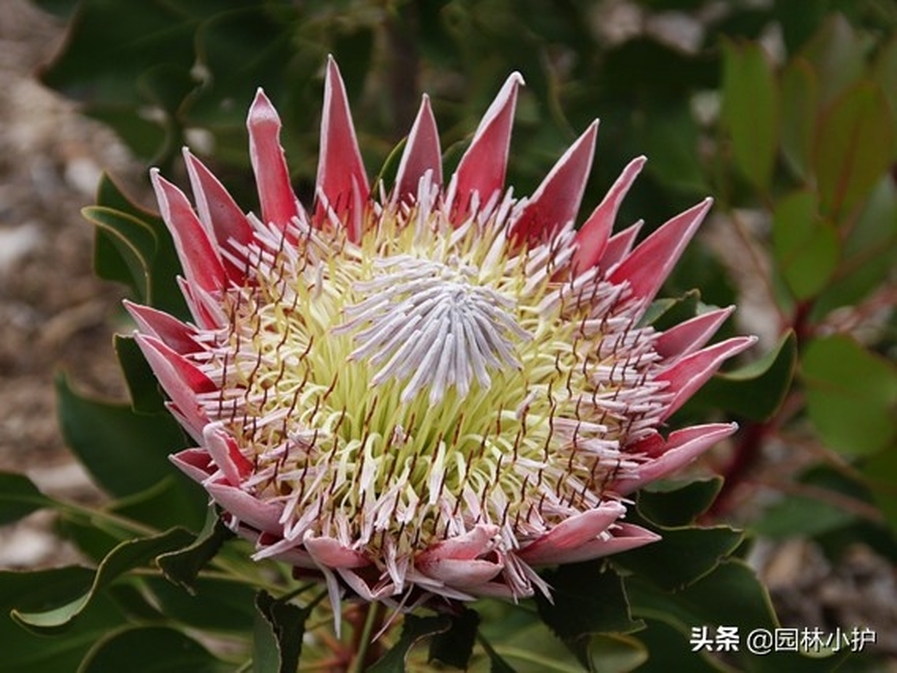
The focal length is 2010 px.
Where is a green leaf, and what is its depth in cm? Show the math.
Pixel: (105, 579)
Endpoints: (29, 627), (182, 530)
Apparent size = √((182 − 29)² + (627 − 530)²) = 181 px
True size ≈ 5.6 cm
Depth = focal length × true size / apparent size = 2010 × 5.6 / 181 = 62.2 cm
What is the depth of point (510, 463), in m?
0.606
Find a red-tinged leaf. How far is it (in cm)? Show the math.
Pixel: (750, 111)
Endpoints: (743, 45), (760, 190)
Apparent size = √((760 − 743)² + (190 − 45)²) = 146 px
True size ≈ 6.2 cm
Depth = focal length × true size / apparent size = 2010 × 6.2 / 146 = 85.4 cm
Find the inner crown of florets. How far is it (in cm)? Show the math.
Pixel: (428, 379)
Endpoints: (207, 367), (662, 395)
Apparent size = √((662 − 207)² + (395 − 367)²) = 456 px
True size ≈ 14.0 cm
Depth = focal length × true size / apparent size = 2010 × 14.0 / 456 = 61.7 cm
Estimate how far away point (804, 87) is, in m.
0.861
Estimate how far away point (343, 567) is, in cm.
57.6
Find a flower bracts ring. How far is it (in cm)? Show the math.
Pixel: (427, 364)
Endpoints: (128, 307), (730, 425)
Apparent size = √((730 − 128)² + (425 − 307)²) = 613 px
True size ≈ 18.9 cm
Depth = focal length × true size / apparent size = 2010 × 18.9 / 613 = 62.0 cm
